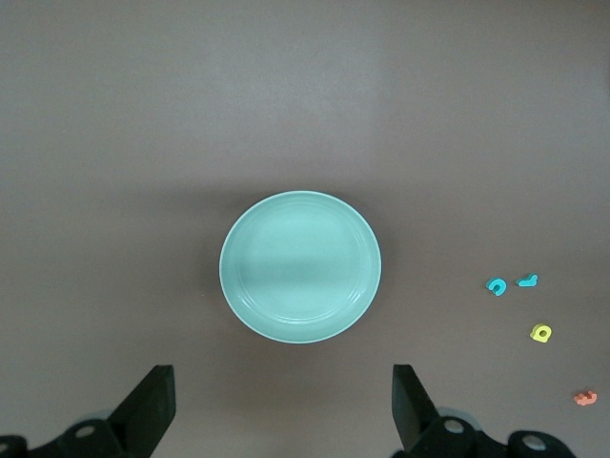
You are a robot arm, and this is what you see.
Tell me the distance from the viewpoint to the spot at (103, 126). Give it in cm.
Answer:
41.8cm
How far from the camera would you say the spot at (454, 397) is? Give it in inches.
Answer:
21.6in
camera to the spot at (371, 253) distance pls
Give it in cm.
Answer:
46.5cm
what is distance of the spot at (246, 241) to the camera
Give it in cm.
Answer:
45.7cm
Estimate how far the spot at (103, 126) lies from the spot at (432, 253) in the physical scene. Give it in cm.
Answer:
43.0cm
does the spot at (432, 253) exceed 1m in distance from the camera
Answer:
No
